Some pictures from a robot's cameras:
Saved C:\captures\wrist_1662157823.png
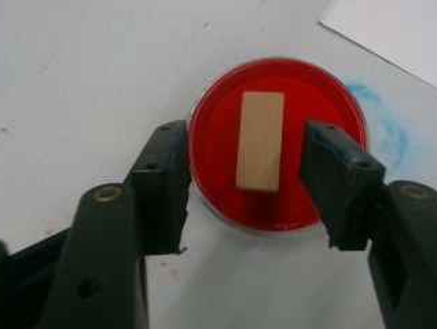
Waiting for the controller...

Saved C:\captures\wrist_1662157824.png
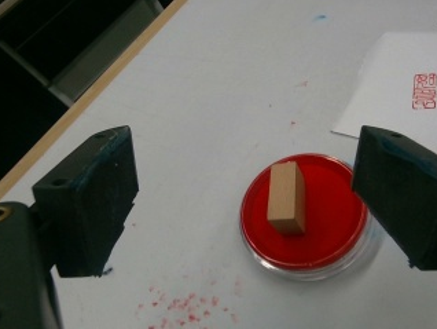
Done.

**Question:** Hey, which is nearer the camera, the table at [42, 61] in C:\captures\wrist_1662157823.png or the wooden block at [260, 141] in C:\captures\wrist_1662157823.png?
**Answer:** The wooden block

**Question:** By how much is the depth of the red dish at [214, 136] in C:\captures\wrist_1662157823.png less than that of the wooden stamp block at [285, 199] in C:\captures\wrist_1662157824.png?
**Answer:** 0.027 m

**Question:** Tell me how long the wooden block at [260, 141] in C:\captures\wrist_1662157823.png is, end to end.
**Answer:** 0.035 m

